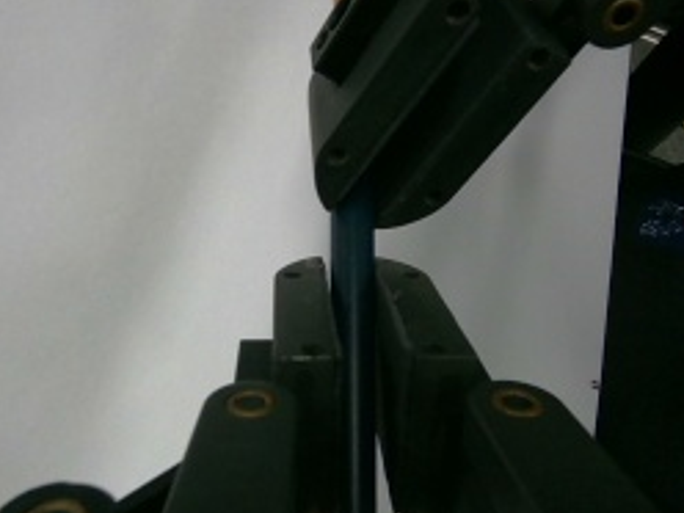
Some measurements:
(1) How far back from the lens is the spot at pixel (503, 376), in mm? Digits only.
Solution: 194
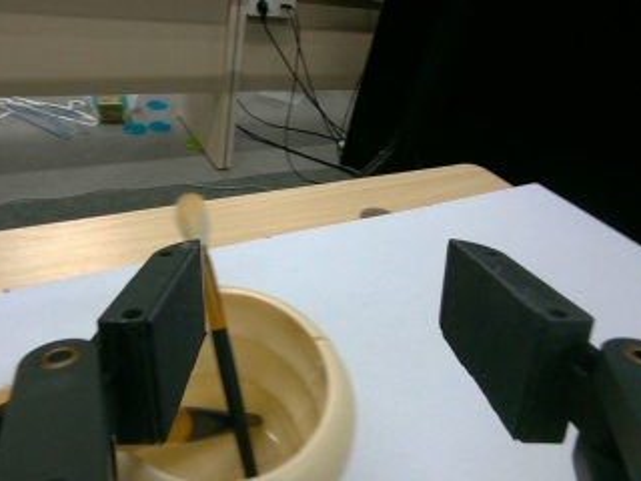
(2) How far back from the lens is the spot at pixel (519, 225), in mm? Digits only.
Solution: 497
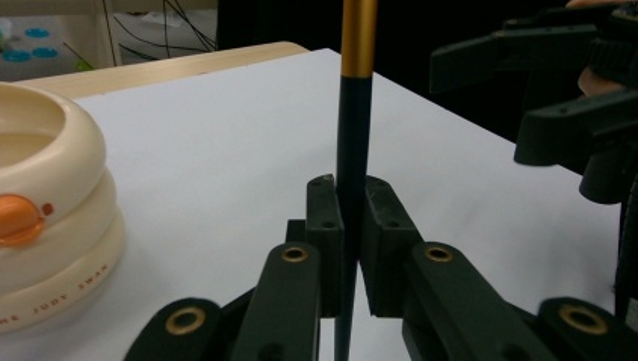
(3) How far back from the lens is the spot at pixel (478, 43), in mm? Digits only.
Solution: 181
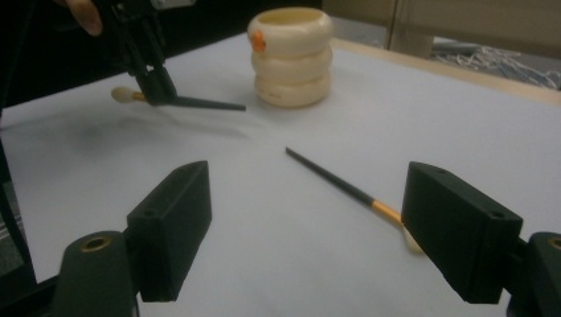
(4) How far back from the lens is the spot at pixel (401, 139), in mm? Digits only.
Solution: 306
